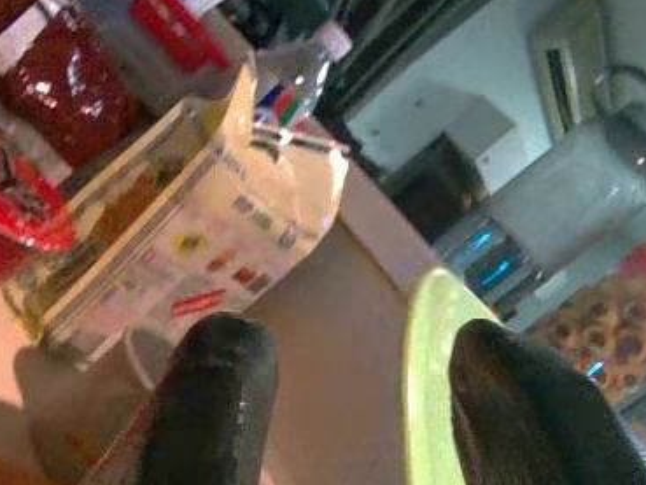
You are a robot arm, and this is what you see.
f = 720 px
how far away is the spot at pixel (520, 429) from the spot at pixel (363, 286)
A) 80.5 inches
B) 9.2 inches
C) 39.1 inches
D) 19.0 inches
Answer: D) 19.0 inches
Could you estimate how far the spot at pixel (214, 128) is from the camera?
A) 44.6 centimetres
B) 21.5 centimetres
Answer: A) 44.6 centimetres
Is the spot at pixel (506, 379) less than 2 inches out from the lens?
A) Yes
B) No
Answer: B) No
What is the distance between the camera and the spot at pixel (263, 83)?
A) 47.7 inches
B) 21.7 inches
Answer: B) 21.7 inches
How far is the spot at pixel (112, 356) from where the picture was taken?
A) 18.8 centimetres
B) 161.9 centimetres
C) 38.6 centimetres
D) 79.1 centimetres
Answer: C) 38.6 centimetres
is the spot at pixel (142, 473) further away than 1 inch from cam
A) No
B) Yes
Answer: B) Yes
